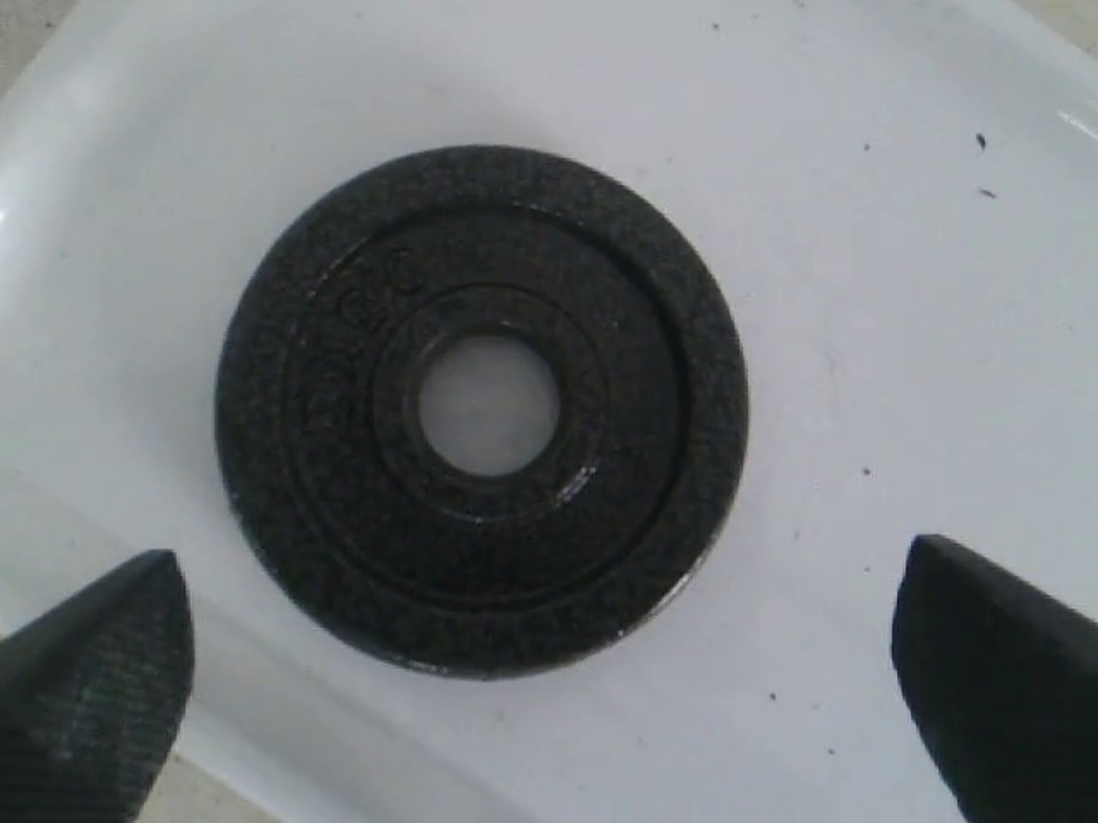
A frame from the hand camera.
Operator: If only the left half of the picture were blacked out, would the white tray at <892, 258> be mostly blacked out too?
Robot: no
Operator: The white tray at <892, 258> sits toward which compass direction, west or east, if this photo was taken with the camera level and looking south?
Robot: west
